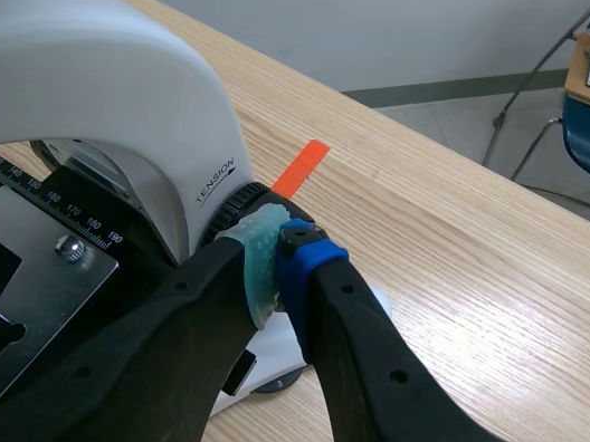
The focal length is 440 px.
(1) Please report the distance between the lens and the microscope at pixel column 89, row 84.
Solution: Roughly 119mm
(2) Could you estimate how far the stage at pixel column 22, row 262 is from the camera?
Solution: Roughly 155mm
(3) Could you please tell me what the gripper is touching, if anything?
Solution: The gripper's fingertips appear to be at the black ridged knob on the side of the white device.
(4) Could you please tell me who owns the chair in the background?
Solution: I'm sorry, but the photo can't tell me who owns the chair.
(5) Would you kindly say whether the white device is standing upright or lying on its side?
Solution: The white device appears to be standing upright.
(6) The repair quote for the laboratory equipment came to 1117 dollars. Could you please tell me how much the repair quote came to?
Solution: 1117 dollars
